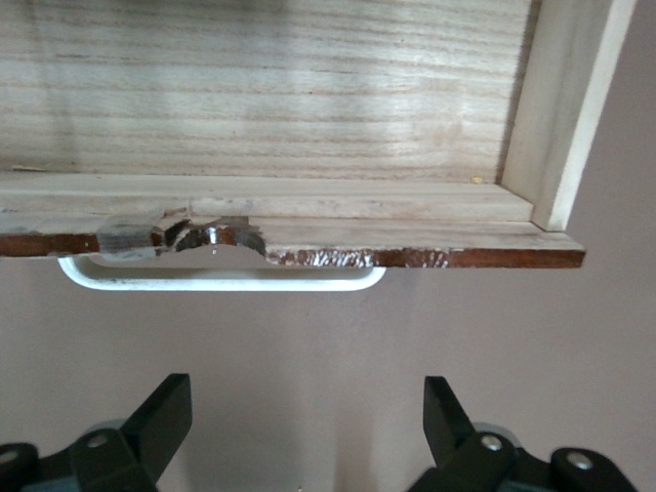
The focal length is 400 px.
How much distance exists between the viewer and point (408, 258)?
0.167m

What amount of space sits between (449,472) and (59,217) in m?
0.171

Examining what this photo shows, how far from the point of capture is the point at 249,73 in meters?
0.196

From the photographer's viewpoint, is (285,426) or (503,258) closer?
(503,258)

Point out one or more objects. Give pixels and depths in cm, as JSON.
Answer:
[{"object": "white handle", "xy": [221, 276], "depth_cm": 21.2}]

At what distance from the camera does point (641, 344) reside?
1.436 feet

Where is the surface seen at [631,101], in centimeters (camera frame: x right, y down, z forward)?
(26.0, -12.8, 34.0)

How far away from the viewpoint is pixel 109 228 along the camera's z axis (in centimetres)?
15.8

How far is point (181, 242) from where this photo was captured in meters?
0.169

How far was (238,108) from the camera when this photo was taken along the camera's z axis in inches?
7.94

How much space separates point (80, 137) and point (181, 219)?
8.0cm

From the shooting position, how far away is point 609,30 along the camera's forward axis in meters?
0.152

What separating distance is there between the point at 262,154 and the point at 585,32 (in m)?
0.154

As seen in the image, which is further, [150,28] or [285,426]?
[285,426]

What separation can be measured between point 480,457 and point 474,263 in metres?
0.087

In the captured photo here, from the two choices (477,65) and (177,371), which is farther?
(177,371)

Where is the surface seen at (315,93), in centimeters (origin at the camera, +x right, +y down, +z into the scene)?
(-0.8, -8.0, 20.2)

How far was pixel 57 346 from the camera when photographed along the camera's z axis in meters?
0.372
